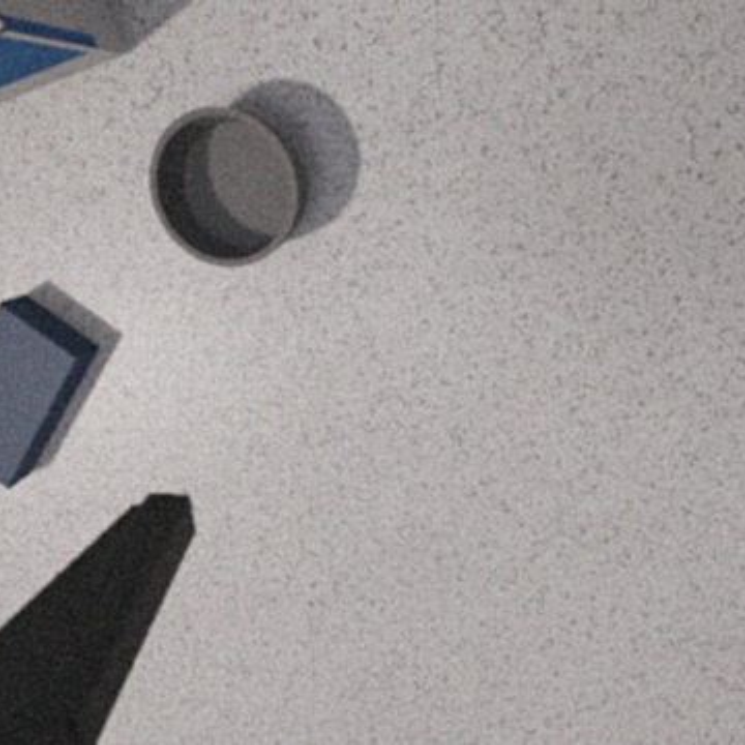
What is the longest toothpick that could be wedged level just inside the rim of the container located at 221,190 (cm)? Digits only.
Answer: 4
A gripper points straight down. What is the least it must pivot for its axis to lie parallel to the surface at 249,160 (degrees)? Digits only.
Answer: 90
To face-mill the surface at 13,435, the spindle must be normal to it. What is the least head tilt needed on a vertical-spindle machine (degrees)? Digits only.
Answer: 0
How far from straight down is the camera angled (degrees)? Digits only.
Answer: 23
